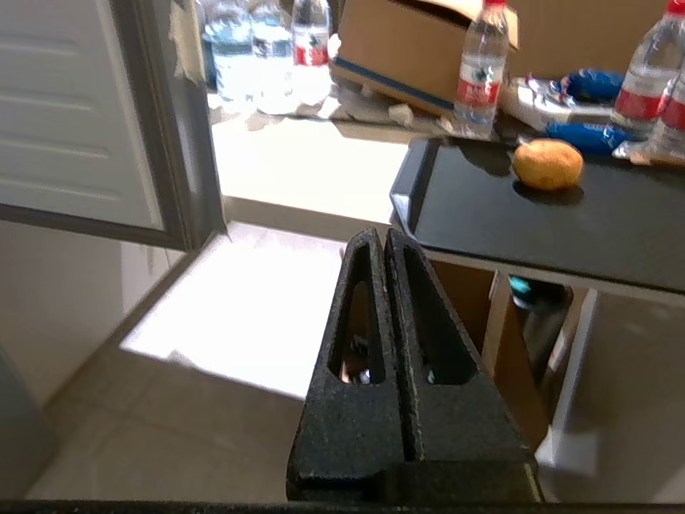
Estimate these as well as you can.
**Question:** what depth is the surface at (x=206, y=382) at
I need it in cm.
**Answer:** 123.1

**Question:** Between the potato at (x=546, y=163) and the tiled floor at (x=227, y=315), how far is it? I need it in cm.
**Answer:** 107.9

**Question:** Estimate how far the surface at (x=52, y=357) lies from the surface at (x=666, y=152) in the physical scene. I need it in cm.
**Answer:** 128.7

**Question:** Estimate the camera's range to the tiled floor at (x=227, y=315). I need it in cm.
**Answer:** 141.6

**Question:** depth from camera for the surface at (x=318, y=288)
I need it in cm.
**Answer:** 149.2

